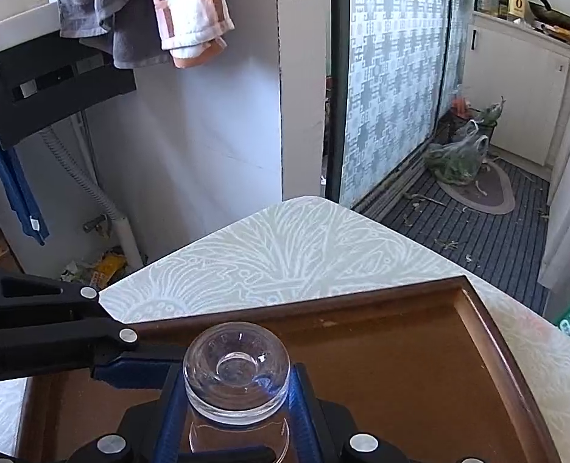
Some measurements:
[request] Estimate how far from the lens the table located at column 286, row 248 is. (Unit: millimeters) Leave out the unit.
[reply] 290
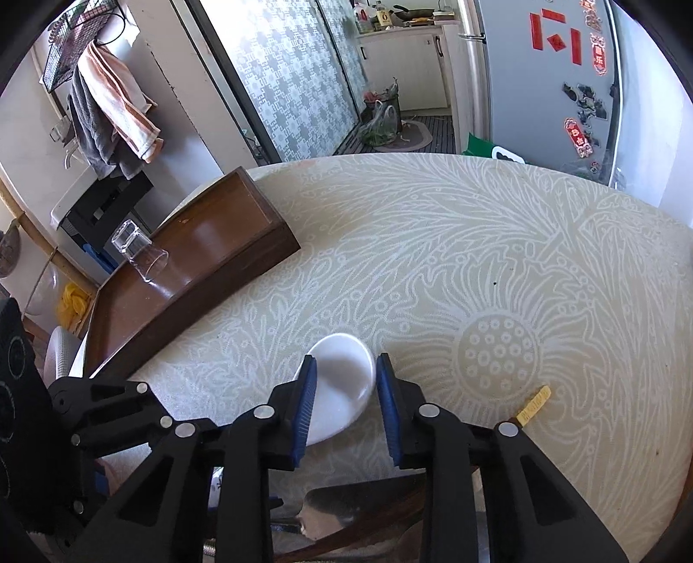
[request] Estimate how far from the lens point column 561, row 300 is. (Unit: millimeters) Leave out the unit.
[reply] 116
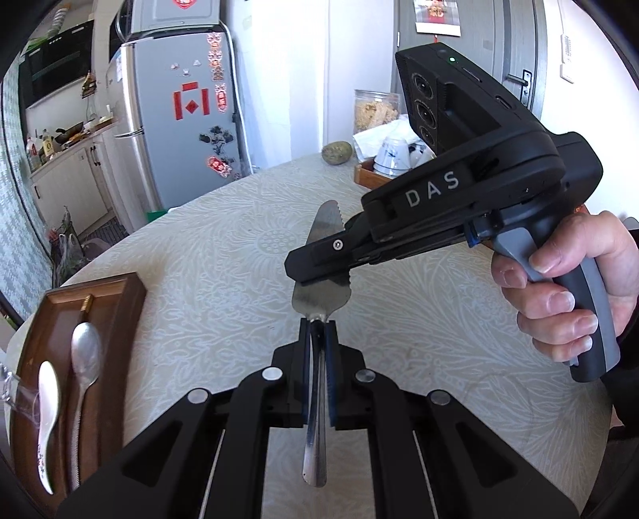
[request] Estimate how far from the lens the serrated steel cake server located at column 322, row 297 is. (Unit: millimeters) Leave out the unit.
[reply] 143
